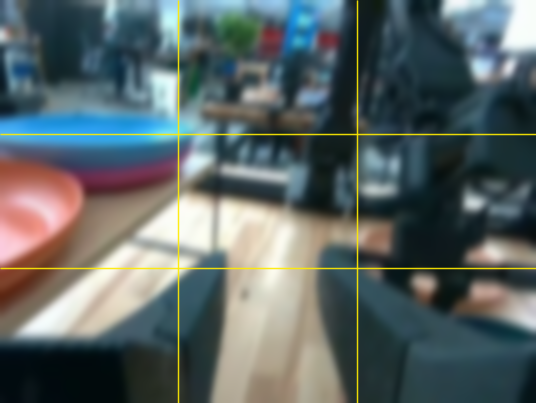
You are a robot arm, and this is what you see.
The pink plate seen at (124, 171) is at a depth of 0.293 m.
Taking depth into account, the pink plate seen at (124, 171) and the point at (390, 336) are 0.272 m apart.
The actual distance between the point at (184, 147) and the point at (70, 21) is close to 5.009 m.
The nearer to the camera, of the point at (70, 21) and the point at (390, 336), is the point at (390, 336).
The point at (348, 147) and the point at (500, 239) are 0.301 m apart.
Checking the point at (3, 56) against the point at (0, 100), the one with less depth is the point at (0, 100).
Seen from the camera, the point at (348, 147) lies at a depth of 0.638 m.
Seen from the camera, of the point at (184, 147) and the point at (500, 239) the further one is the point at (500, 239).
